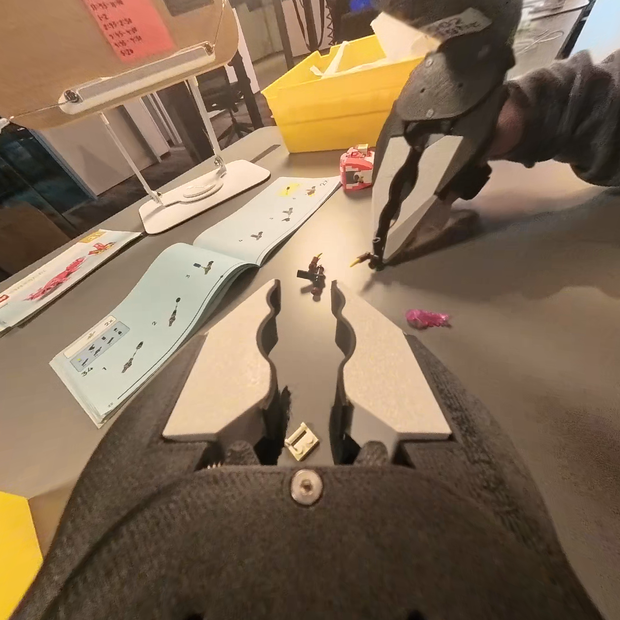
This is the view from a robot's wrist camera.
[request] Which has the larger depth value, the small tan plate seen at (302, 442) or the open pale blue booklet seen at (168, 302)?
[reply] open pale blue booklet
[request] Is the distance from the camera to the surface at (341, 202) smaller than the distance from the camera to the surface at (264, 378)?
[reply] no
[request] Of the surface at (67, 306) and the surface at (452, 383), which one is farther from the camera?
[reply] surface at (67, 306)
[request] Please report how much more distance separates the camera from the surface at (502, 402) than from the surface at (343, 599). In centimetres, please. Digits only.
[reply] 10.8
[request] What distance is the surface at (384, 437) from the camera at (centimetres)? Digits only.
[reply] 6.5
